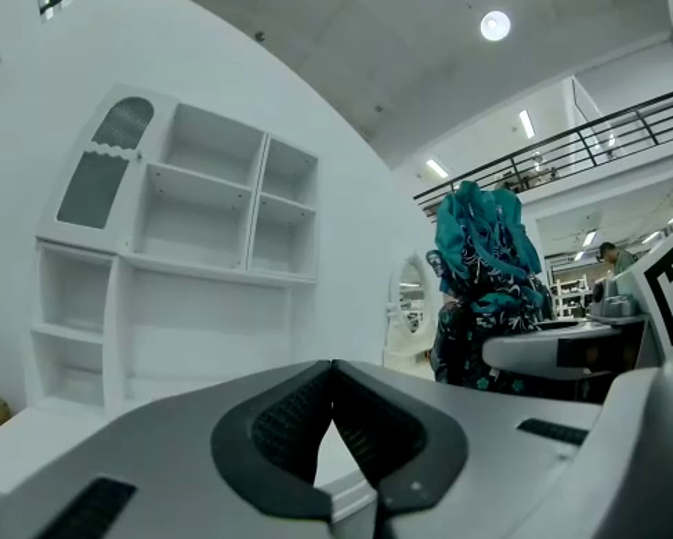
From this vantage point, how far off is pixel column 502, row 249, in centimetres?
About 14.1 centimetres.
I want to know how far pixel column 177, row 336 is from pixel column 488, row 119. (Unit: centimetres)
About 621.1 centimetres.
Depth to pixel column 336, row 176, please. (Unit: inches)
About 54.6 inches.
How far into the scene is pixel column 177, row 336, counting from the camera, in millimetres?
About 708 millimetres.
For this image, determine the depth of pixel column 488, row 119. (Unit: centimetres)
About 350.8 centimetres.
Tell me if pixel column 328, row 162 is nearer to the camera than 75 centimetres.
Nope.
